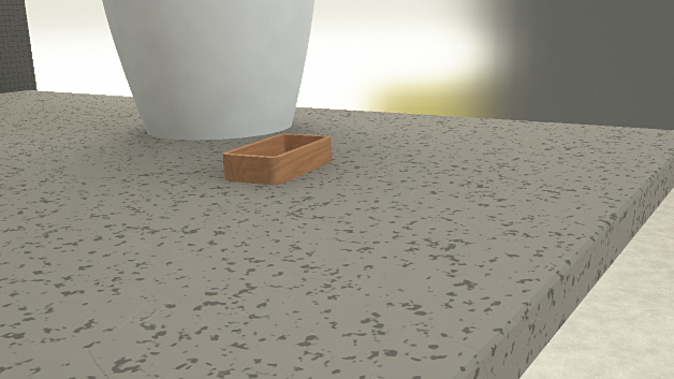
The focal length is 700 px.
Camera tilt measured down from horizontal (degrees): 14
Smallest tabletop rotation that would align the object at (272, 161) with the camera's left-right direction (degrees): 65
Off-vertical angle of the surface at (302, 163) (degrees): 0
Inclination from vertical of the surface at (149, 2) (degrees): 7
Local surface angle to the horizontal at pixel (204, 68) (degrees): 77
